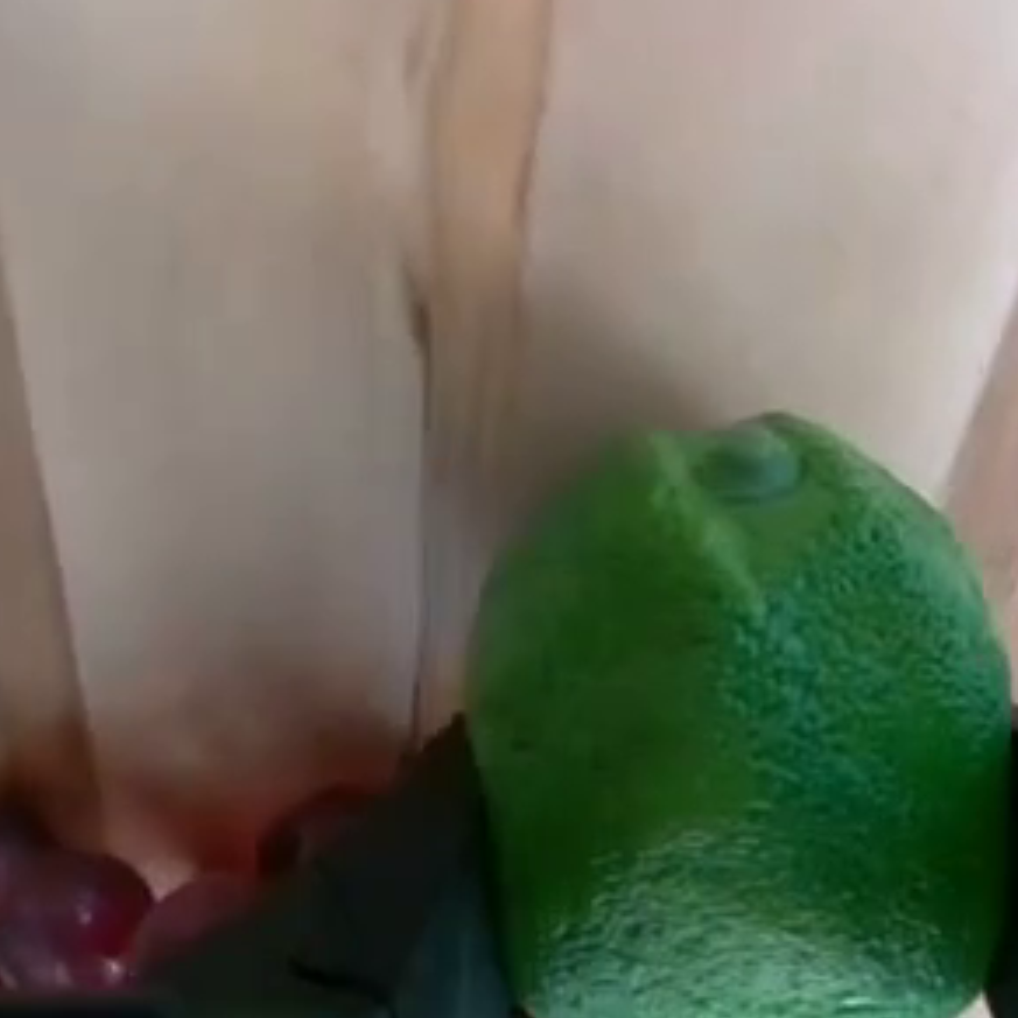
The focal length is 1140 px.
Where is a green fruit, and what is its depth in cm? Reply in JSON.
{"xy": [743, 673], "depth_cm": 8.0}
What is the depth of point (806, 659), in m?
0.080
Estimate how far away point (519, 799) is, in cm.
8.5
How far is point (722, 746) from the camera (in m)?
0.080
